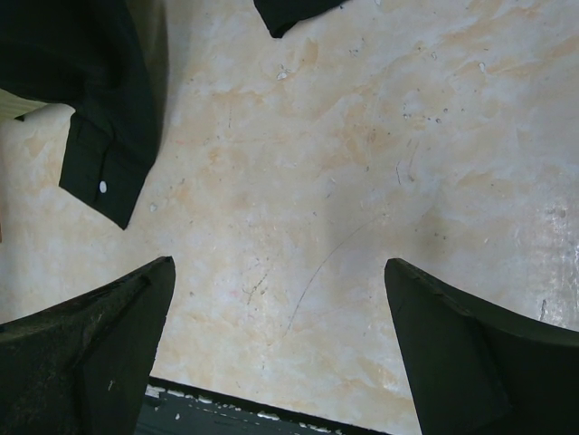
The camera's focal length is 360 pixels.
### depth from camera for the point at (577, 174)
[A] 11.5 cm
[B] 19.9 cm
B

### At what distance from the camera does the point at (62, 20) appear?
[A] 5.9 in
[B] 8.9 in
B

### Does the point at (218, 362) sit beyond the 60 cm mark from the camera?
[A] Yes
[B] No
B

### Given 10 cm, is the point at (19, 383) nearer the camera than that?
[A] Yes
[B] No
A

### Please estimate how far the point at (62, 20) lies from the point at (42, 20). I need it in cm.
1.2 cm

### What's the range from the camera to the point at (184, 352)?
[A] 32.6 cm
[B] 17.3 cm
A

